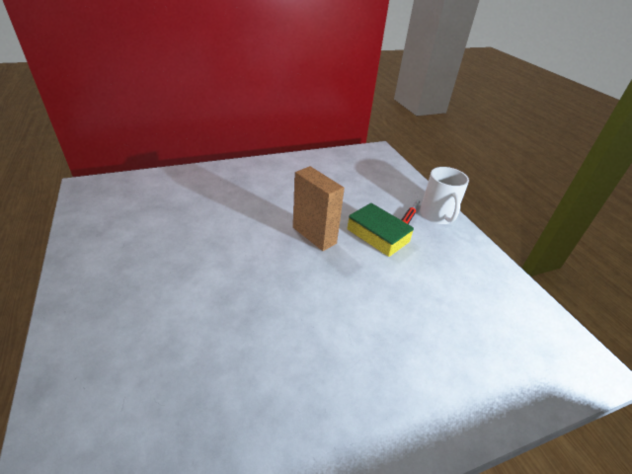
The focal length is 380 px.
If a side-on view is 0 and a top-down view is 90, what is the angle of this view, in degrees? 40°
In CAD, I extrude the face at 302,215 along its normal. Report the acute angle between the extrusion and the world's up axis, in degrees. 90°
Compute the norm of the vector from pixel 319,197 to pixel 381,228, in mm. 149 mm
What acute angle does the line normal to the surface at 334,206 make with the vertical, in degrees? 90°
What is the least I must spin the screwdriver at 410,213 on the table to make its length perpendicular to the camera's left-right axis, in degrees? 26°
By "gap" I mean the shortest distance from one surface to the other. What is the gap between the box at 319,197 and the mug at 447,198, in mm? 221 mm
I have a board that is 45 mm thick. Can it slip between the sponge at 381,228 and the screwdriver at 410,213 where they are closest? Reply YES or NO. NO
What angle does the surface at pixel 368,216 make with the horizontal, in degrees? 0°
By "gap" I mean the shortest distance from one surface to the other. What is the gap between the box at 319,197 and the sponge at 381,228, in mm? 47 mm
